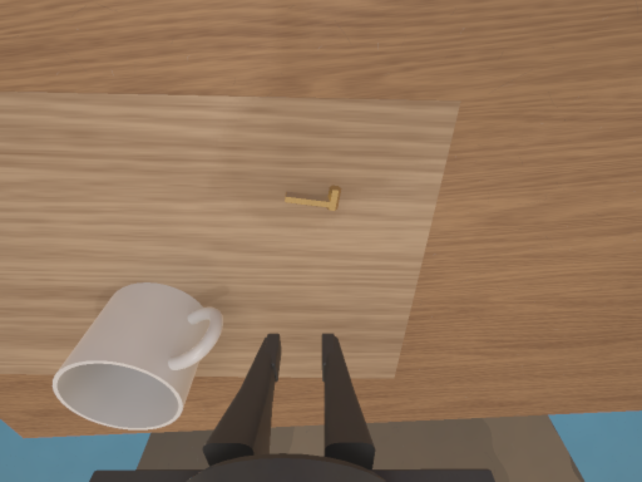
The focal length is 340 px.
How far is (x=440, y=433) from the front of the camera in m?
0.68

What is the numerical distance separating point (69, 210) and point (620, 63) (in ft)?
1.19

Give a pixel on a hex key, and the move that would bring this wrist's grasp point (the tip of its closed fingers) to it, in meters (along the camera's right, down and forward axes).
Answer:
(316, 200), offset (0.005, -0.068, 0.095)

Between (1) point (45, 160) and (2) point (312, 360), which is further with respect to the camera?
(2) point (312, 360)

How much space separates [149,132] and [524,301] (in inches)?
12.69

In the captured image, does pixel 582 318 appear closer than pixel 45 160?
No

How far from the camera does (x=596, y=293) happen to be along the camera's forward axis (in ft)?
0.95

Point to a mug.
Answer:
(144, 344)

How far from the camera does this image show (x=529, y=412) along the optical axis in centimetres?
39.8

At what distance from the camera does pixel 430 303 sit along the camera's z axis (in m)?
0.30

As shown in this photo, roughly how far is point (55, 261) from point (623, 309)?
1.594 feet

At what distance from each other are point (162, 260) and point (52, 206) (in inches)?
3.22

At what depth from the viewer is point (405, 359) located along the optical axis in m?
0.34

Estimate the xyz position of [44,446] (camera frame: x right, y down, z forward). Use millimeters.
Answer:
(-1668, 1237, 2029)

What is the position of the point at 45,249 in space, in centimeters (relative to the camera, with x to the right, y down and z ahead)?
(-21.4, 0.6, 26.2)

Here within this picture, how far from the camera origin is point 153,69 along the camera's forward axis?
0.19m

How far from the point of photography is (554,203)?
24.1cm

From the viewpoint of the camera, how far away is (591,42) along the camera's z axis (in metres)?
0.18
